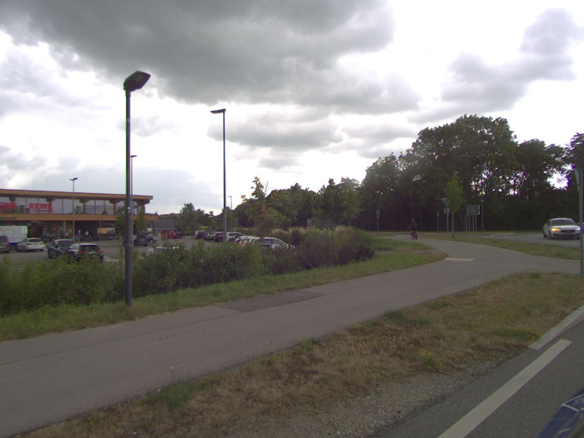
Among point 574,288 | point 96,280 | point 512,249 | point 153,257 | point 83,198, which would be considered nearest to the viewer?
point 574,288

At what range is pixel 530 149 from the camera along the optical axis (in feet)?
191

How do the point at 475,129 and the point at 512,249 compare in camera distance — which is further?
the point at 475,129

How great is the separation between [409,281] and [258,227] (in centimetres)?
846

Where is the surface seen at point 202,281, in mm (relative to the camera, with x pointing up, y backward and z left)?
(-1824, -11544, 2754)

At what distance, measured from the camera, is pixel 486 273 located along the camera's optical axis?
34.9 ft

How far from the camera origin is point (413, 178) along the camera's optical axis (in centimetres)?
5983

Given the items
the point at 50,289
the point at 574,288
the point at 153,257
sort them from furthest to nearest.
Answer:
1. the point at 153,257
2. the point at 50,289
3. the point at 574,288

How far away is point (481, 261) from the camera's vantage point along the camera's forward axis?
45.2 ft

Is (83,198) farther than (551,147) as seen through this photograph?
Yes

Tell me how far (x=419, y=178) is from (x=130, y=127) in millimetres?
58175

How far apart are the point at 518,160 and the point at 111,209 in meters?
66.9

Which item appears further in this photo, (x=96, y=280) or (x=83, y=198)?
(x=83, y=198)

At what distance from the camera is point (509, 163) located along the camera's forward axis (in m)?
59.1

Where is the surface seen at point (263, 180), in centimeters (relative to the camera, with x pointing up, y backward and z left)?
(167, -1694, 129)

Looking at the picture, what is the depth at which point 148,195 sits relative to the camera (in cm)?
7287

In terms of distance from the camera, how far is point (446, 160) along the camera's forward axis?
6015 centimetres

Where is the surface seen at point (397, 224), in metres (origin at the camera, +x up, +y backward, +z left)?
(-0.78, -66.65, -17.85)

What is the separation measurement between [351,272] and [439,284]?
2.74 meters

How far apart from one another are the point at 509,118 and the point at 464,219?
49.3 ft

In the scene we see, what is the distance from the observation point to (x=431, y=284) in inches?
359

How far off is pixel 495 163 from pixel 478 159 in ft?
19.8

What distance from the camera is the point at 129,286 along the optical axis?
11246 mm
